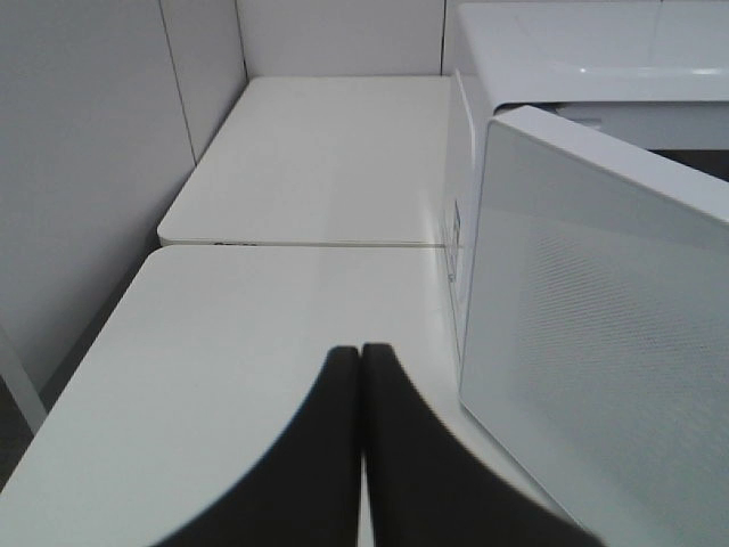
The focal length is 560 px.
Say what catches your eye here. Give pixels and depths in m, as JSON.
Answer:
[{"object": "open door", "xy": [592, 343], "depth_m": 0.300}]

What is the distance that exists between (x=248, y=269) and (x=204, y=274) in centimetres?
4.7

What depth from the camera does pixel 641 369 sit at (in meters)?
0.28

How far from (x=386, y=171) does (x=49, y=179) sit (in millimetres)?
419

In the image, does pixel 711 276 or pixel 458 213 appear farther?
pixel 458 213

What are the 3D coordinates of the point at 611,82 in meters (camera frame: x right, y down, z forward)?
(0.138, -0.092, 0.315)

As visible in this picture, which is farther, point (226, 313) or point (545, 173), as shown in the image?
point (226, 313)

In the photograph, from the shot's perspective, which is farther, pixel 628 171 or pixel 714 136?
pixel 714 136

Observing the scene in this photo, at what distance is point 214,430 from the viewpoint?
0.44 meters

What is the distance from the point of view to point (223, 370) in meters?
0.49

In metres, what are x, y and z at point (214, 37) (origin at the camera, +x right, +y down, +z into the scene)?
(-0.232, -0.332, 0.887)

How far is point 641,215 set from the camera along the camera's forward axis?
0.25m

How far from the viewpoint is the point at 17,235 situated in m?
0.47

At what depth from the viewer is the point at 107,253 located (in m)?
0.61

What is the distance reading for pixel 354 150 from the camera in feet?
2.75

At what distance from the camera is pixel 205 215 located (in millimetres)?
701

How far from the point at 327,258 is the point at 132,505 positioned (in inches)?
12.24

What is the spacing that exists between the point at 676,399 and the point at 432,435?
232 mm
